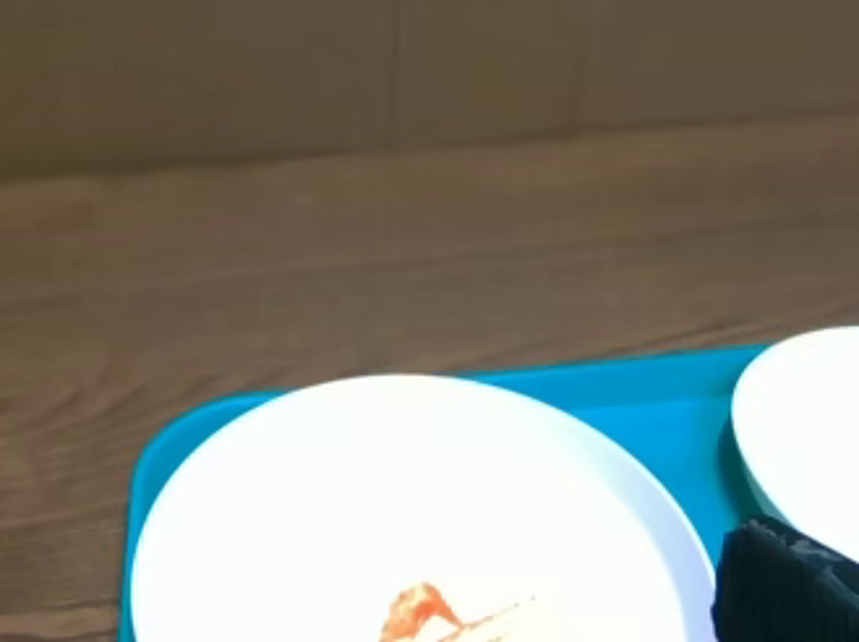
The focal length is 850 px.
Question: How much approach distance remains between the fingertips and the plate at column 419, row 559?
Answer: approx. 14.9 cm

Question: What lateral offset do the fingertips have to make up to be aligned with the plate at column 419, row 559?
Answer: right by 4.0 cm

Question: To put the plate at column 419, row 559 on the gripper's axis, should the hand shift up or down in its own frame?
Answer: down

